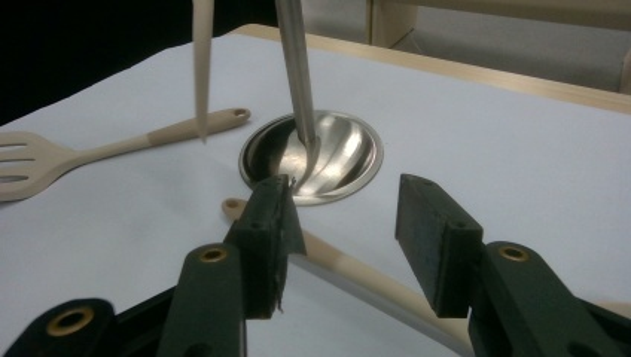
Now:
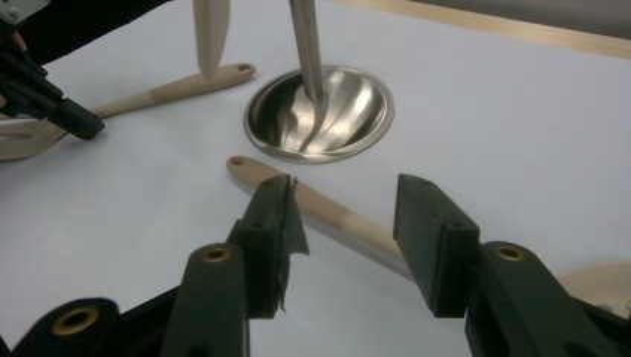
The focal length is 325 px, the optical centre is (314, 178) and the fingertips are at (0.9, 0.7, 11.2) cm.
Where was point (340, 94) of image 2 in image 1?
[330, 138]
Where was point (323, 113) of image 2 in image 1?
[315, 157]
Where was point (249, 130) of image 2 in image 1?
[244, 172]
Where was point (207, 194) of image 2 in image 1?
[202, 236]
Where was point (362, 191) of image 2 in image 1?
[354, 232]
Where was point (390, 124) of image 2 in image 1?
[380, 166]
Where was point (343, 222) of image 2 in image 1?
[336, 264]
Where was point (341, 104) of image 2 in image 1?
[332, 148]
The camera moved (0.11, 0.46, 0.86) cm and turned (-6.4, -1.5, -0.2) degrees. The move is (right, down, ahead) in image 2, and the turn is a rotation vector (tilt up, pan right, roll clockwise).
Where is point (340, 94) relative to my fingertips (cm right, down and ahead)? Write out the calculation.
In image 1: (330, 138)
Lens distortion: small
Without the rotation = (330, 138) rotated by (6.4, 1.5, 0.2) degrees = (339, 100)
Disparity in y = 100 - 94 = 6 px, too small to triangulate
Depth ~ 32.2 cm
Right of the camera = (x - centre x) * depth / focal length = (340 - 314) * 32.2 / 325 = 2.6 cm
Down from the camera = (y - centre y) * depth / focal length = (94 - 178) * 32.2 / 325 = -8.3 cm
From the fingertips = (right, down, depth) - fingertips = (2.6, -8.3, 32.2) - (0.9, 0.7, 11.2) = (1.7, -9.0, 21.0) cm
Between the fingers? no
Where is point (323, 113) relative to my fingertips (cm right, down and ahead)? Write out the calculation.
In image 1: (315, 157)
Lens distortion: small
Without the rotation = (315, 157) rotated by (6.4, 1.5, 0.2) degrees = (324, 120)
Disparity in y = 120 - 113 = 7 px, too small to triangulate
Depth ~ 30.8 cm
Right of the camera = (x - centre x) * depth / focal length = (323 - 314) * 30.8 / 325 = 0.9 cm
Down from the camera = (y - centre y) * depth / focal length = (113 - 178) * 30.8 / 325 = -6.2 cm
From the fingertips = (right, down, depth) - fingertips = (0.9, -6.2, 30.8) - (0.9, 0.7, 11.2) = (0.0, -6.9, 19.6) cm
Between the fingers? no
